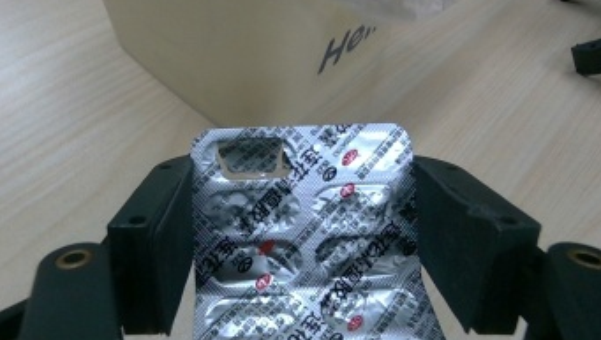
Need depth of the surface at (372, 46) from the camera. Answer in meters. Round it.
0.23 m
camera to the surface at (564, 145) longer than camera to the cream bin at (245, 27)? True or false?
true
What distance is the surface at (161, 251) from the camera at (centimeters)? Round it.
7 cm
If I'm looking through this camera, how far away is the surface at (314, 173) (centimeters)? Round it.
10 cm
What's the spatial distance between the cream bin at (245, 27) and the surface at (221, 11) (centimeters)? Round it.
1 cm
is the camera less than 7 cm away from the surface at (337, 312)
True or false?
false
